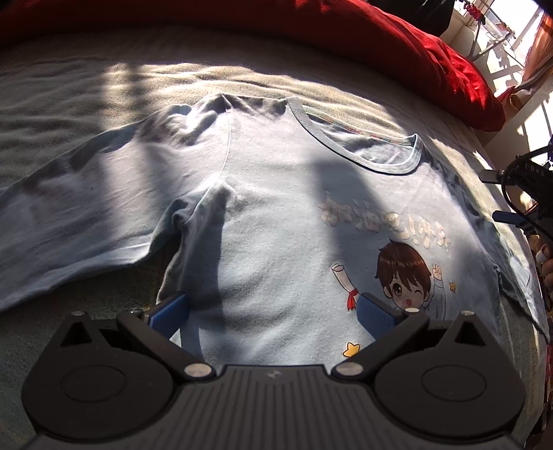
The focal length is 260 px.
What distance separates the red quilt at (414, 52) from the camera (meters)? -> 0.411 m
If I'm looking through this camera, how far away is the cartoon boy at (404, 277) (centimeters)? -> 19.6 cm
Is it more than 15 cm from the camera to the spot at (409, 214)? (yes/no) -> yes
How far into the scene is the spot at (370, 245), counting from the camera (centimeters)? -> 20.1 cm
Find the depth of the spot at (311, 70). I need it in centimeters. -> 36.1 cm
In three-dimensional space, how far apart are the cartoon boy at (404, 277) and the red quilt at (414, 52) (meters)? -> 0.541 m
